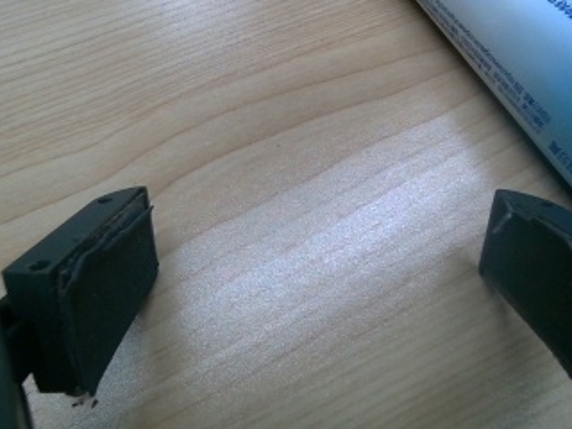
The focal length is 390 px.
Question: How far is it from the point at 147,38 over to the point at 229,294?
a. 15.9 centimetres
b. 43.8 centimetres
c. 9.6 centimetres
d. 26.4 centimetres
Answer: c

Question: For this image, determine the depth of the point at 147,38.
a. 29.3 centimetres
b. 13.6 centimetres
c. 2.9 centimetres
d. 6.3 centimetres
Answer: b

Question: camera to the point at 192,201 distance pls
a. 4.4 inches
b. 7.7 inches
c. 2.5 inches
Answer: a

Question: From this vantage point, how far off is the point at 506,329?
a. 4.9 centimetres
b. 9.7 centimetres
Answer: b

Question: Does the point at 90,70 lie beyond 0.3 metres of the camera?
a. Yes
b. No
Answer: b

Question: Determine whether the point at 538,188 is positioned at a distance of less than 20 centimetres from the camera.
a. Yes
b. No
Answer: a

